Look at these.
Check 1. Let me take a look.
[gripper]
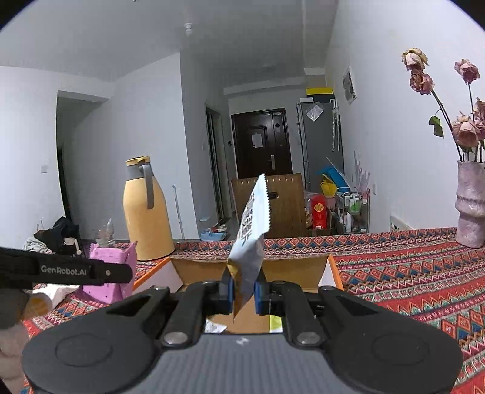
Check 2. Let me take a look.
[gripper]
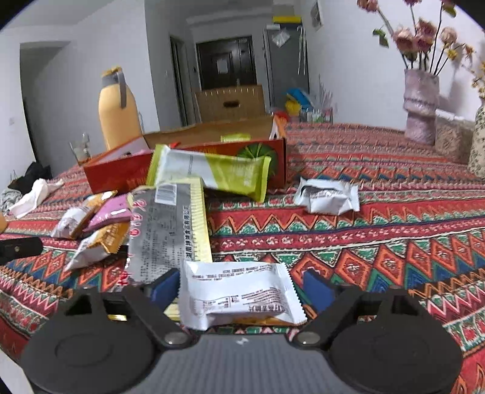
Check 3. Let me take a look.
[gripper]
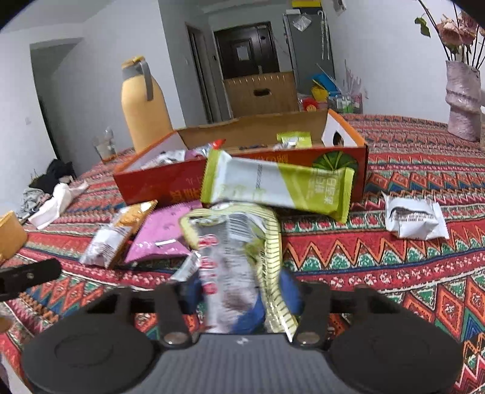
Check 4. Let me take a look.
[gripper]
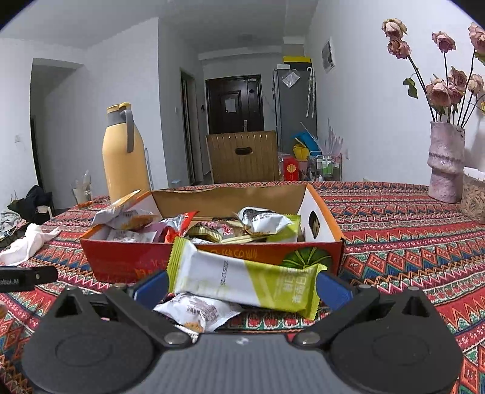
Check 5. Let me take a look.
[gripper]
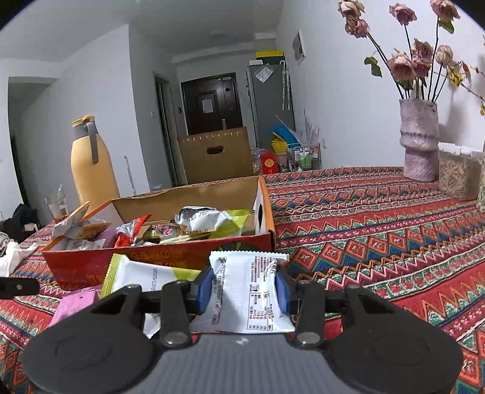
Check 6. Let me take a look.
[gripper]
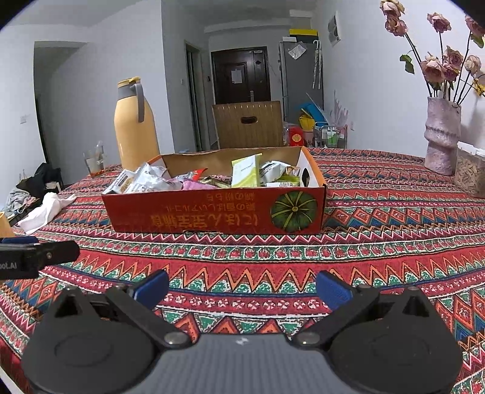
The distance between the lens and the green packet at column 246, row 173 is 0.34 m.
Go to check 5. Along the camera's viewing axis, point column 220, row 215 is 0.28 m out.
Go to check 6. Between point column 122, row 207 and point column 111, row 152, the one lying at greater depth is point column 111, row 152.
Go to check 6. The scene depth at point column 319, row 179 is 0.28 m.
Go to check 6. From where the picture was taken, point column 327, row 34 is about 1.80 m away.
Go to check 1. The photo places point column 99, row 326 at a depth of 0.05 m.
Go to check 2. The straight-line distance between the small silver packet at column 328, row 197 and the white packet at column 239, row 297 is 0.15 m.
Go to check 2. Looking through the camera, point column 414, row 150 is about 0.44 m away.
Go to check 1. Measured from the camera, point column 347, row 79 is 1.80 m away.
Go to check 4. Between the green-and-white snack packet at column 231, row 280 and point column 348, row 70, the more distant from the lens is point column 348, row 70.
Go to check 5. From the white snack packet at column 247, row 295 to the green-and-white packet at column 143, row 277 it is 0.12 m.
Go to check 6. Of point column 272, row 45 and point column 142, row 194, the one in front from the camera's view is point column 142, row 194.
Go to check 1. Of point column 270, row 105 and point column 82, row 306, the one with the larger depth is point column 270, row 105.
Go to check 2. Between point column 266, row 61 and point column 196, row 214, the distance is 3.15 m.
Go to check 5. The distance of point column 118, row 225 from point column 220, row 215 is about 0.28 m.
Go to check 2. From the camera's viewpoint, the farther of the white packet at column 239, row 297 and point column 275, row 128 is point column 275, row 128.
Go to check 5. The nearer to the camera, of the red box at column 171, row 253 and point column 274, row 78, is the red box at column 171, row 253.
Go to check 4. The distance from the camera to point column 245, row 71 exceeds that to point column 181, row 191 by 3.56 m.
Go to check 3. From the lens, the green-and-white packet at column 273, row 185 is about 0.22 m away.
